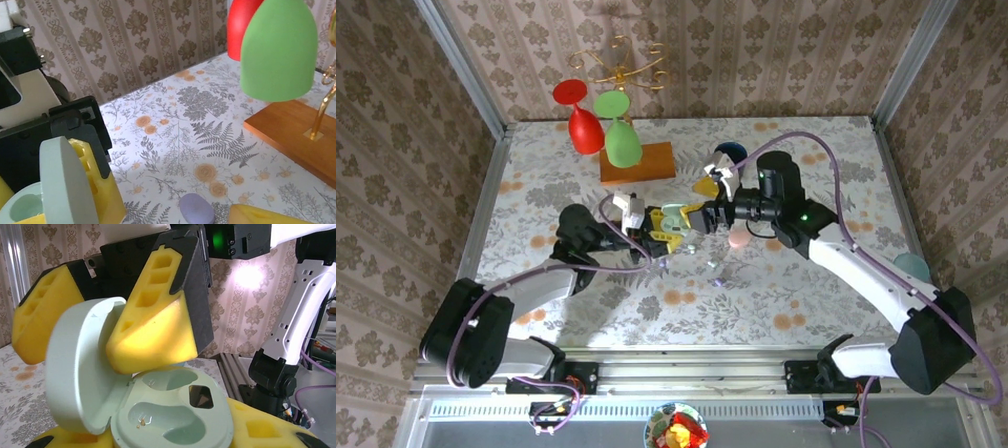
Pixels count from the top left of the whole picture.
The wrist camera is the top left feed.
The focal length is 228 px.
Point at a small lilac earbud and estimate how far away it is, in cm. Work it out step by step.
Location: (196, 210)
Edge pixels: (187, 221), (206, 201)
Apparent span = √((206 - 187)² + (221 - 201)²) = 28 px
Real span ≈ 4.3 cm
Depth = focal length × real span / apparent span = 228 × 4.3 / 28 = 35.0 cm
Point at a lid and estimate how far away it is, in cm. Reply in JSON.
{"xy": [69, 206], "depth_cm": 7.1}
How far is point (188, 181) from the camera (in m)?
0.415
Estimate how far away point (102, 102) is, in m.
0.753
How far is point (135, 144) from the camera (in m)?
0.517
